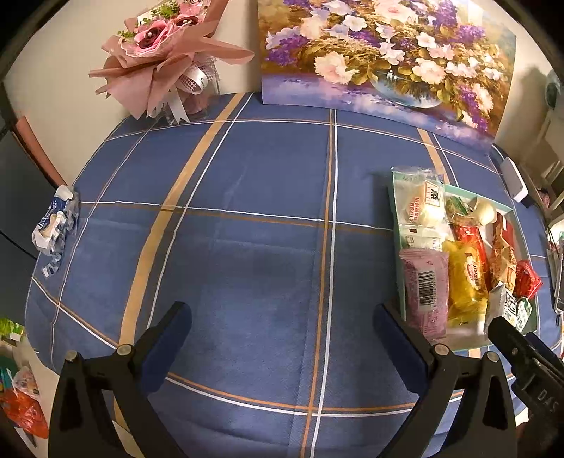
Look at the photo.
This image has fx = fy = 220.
the table at pixel (x=254, y=218) camera depth = 10.5 in
camera-to-surface at (x=271, y=242) distance = 9.8 in
the surface at (x=388, y=242) distance to camera = 9.5 in
